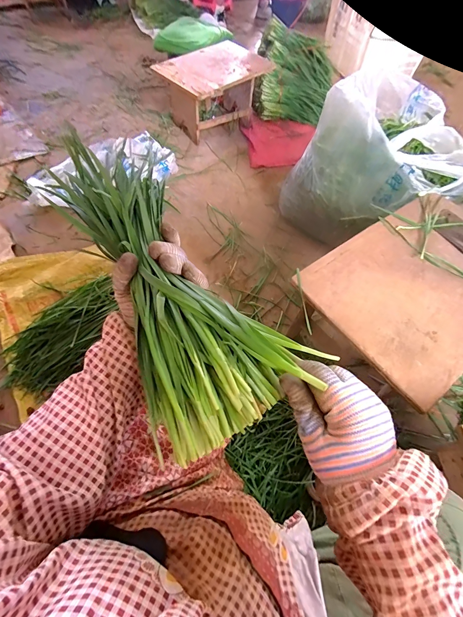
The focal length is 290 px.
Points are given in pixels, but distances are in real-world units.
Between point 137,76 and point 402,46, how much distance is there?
5.772 ft

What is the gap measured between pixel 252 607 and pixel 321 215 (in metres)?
1.066

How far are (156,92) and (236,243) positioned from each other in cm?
142.7

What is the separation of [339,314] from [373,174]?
546mm

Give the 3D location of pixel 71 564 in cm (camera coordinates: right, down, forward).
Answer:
(-12.2, 19.6, 21.9)

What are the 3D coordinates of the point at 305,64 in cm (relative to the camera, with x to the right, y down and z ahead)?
(43.6, -143.0, 167.9)

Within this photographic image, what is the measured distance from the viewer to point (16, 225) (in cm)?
116.2

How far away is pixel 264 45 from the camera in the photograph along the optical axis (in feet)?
5.383

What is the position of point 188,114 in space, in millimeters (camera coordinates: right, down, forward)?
(-223, -1019, 1503)

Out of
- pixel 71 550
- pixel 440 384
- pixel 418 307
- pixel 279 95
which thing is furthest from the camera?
pixel 279 95

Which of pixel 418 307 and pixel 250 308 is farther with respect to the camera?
pixel 250 308

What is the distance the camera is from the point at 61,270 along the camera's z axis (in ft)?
3.334

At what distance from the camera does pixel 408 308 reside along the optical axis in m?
0.609

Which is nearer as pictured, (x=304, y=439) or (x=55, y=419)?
(x=304, y=439)

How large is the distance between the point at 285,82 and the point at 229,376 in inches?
76.59

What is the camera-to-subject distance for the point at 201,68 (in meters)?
1.370

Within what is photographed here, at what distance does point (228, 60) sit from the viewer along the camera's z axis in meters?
1.452

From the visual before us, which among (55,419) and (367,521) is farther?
(55,419)

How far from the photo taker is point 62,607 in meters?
0.179

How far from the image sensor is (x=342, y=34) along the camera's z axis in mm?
2024

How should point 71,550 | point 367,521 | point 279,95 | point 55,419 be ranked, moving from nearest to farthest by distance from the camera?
point 367,521 → point 71,550 → point 55,419 → point 279,95

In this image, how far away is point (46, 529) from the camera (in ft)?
0.795

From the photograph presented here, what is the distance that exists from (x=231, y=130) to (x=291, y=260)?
3.238 ft
